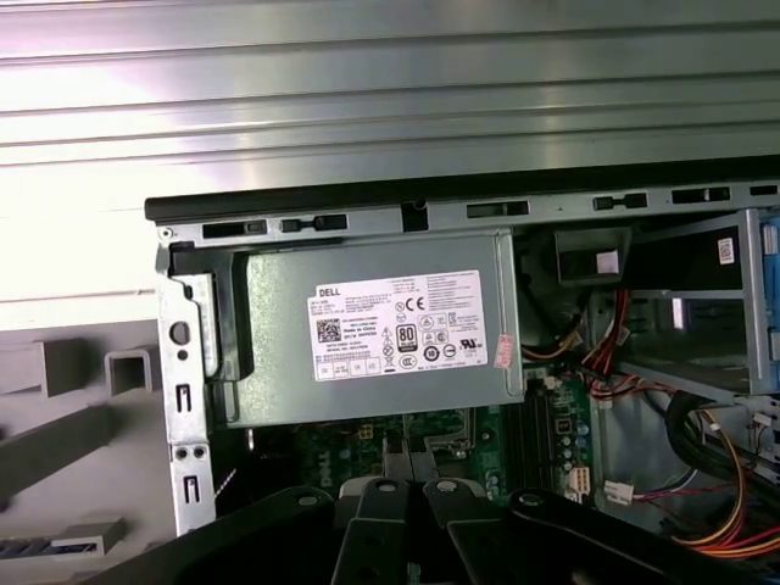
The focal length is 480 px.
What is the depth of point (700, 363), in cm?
31.1
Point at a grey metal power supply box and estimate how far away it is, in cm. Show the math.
Pixel: (274, 367)
Edges: (250, 341), (517, 315)
Size in pixels = √((517 − 250)² + (341 − 315)²) = 268 px
Physical size ≈ 11.9 cm
Distance from the camera = focal length × physical size ÷ size in pixels = 480 × 11.9 ÷ 268 = 21.3 cm
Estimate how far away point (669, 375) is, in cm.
28.1
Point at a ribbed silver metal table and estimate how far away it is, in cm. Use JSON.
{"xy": [367, 85], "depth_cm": 36.9}
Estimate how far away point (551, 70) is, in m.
0.373
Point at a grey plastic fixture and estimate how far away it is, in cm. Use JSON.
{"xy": [73, 404], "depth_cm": 35.8}
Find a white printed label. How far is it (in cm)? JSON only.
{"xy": [396, 330], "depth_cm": 21.6}
